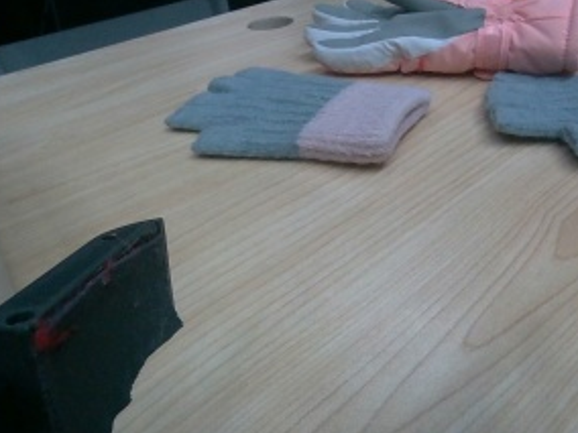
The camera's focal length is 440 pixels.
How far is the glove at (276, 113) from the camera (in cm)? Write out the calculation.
True span ≈ 15.8 cm
Edge pixels: (180, 108), (418, 121)
Span in the image = √((418 - 180)² + (121 - 108)²) = 238 px
Distance from the camera = focal length × true span / span in the image = 440 × 15.8 / 238 = 29.2 cm
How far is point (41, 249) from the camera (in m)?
0.205
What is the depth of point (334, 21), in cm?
36.3
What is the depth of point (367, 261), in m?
0.182
